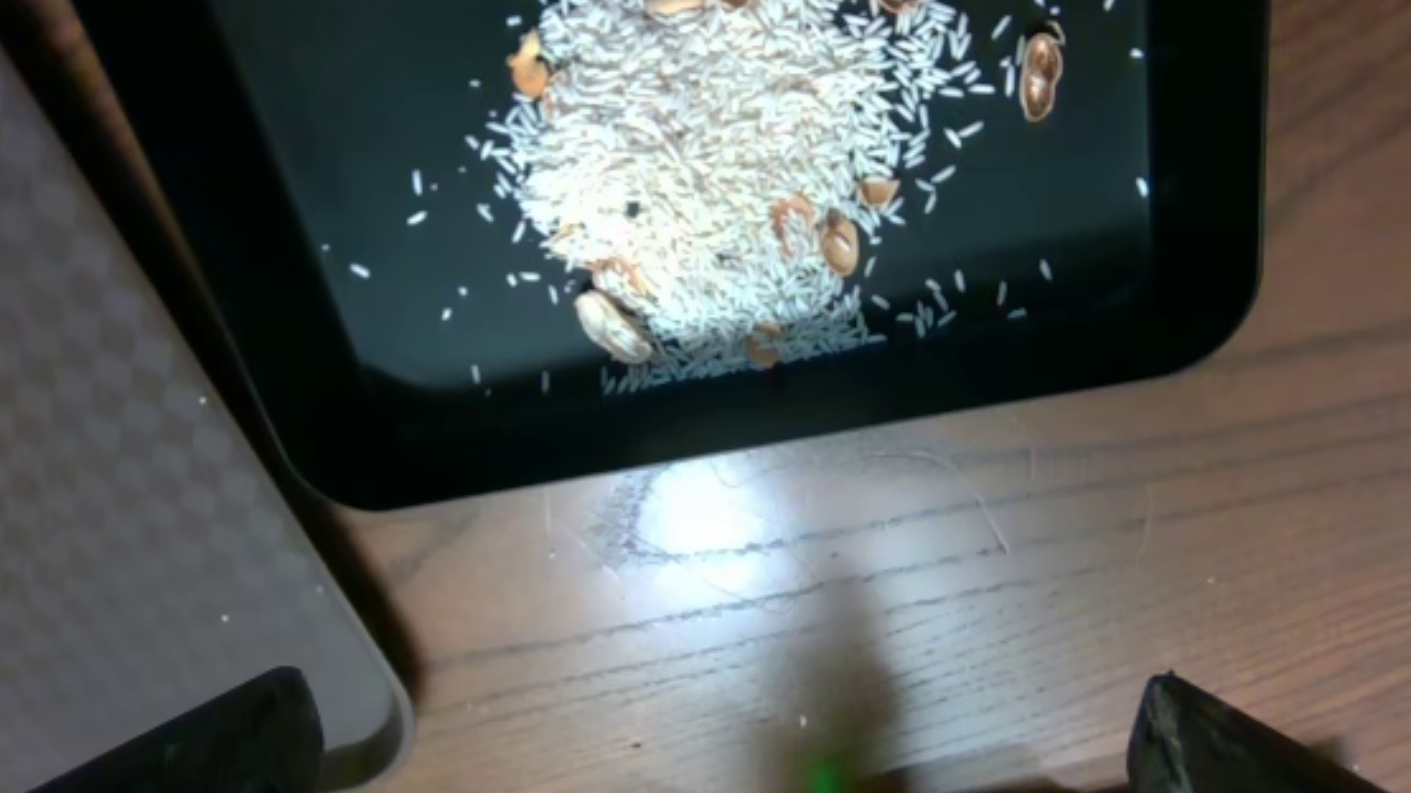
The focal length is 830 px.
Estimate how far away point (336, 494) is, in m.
0.25
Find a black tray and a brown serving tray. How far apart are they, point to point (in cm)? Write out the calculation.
Black tray: pixel (797, 407), depth ≈ 25.4 cm
Brown serving tray: pixel (62, 499), depth ≈ 30.2 cm
Offset across the image ≈ 26.9 cm
Depth offset = 30.2 - 25.4 = 4.8 cm
Straight-line distance = √(offset across the image² + depth offset²) = √(26.9² + 4.8²) = 27.3 cm
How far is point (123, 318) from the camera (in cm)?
27.0
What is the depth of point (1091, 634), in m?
0.30
